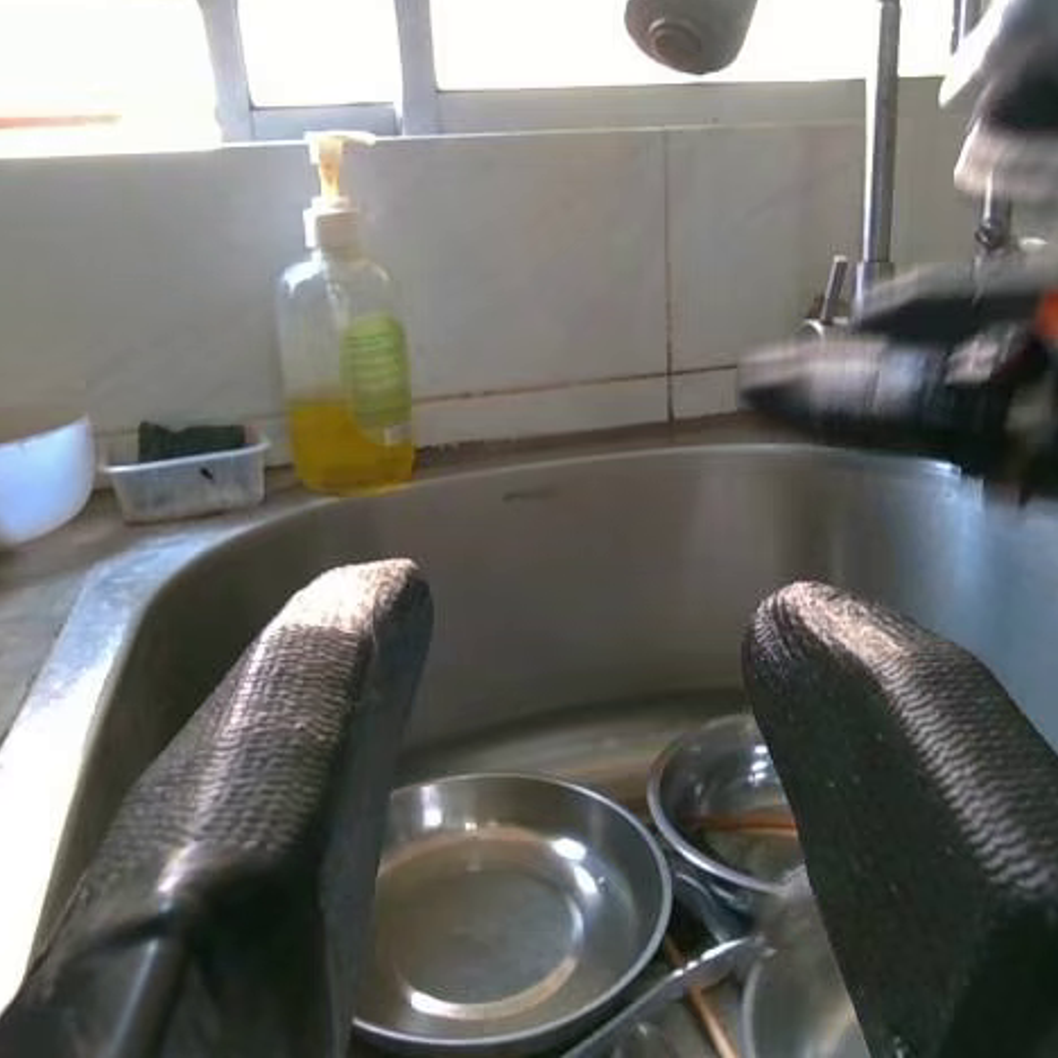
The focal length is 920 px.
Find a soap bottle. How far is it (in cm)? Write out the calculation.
Position in the image: (351, 358)
Edge pixels: (318, 137), (359, 489)
Size in pixels = √((359 − 318)² + (489 − 137)²) = 354 px
True size ≈ 18.6 cm
Distance = focal length × true size / size in pixels = 920 × 18.6 / 354 = 48.3 cm
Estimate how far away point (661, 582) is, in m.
0.571
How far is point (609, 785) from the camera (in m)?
0.529
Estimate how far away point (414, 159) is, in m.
0.538
